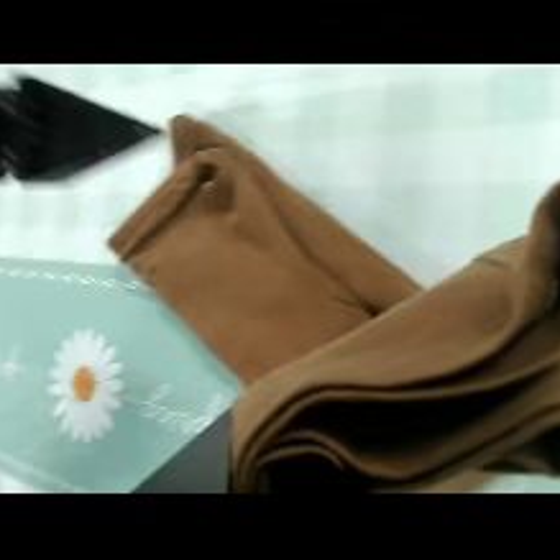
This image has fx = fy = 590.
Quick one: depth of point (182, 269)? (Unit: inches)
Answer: 21.4 inches
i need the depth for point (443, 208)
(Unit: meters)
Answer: 0.438 meters
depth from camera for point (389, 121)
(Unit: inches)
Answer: 18.6 inches
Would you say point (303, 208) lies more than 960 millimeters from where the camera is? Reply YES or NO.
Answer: NO
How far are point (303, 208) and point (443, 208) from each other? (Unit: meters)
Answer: 0.110 meters
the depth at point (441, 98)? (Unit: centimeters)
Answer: 45.3 centimeters
